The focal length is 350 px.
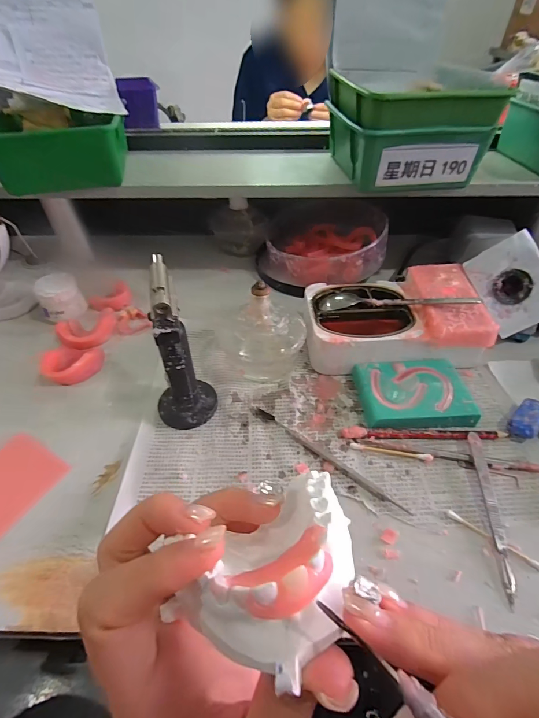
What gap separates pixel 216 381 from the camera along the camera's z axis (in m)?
0.388

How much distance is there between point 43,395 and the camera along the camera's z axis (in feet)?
1.241

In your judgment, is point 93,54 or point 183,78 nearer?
point 93,54

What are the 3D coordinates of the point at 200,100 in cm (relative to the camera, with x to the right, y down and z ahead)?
(-23.8, -89.8, 120.2)

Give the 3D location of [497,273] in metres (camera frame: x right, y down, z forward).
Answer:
(0.267, -0.100, 0.405)

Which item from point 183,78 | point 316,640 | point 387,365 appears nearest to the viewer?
point 316,640

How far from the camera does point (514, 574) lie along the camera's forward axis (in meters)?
0.254

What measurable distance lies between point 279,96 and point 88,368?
39.50 inches

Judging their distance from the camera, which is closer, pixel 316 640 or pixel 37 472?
pixel 316 640

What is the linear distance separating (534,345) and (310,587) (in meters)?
0.466

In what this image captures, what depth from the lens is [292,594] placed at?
103 mm

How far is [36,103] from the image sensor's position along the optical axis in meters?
0.429

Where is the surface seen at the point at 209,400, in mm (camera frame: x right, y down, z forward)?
(-62, 44, 360)

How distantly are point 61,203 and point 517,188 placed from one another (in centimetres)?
64.4

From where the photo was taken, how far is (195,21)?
1.062 meters

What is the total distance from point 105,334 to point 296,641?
1.384 feet

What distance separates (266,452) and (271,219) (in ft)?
1.362

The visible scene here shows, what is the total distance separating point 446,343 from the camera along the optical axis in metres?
0.369

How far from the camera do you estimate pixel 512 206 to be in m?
0.540

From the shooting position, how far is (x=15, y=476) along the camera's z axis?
1.009 feet

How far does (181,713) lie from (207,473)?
207 millimetres

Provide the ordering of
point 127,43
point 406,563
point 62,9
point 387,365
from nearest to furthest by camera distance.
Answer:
1. point 406,563
2. point 387,365
3. point 62,9
4. point 127,43

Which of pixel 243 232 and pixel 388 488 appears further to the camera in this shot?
pixel 243 232
